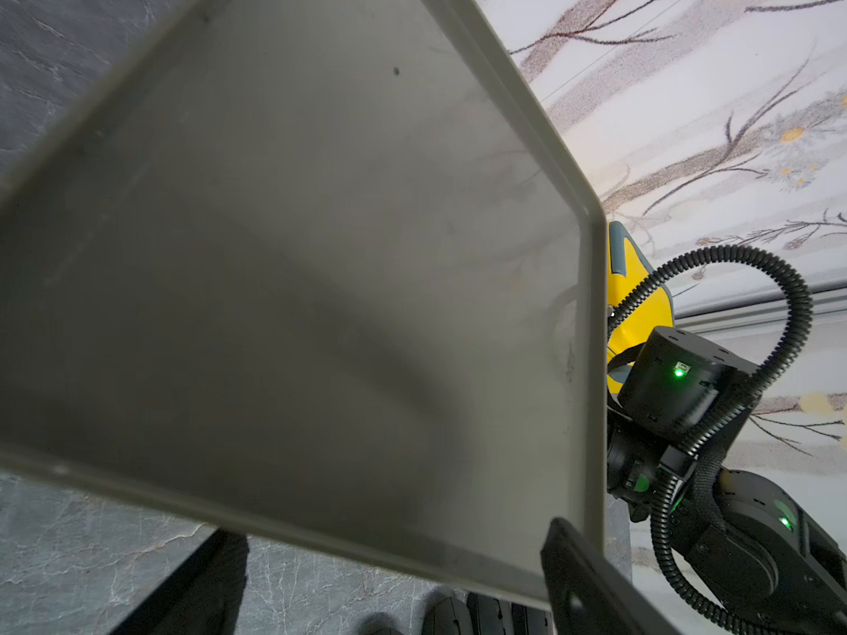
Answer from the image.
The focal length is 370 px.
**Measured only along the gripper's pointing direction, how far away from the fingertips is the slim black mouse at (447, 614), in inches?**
about 5.4 inches

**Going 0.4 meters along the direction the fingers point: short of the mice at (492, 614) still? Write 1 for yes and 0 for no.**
0

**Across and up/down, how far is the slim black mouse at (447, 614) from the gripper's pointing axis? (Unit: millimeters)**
53 millimeters right / 297 millimeters down

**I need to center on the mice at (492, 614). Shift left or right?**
right

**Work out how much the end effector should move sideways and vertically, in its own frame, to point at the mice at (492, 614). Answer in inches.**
4.1 inches right / 13.0 inches down

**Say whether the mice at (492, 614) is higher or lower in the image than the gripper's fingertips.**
lower

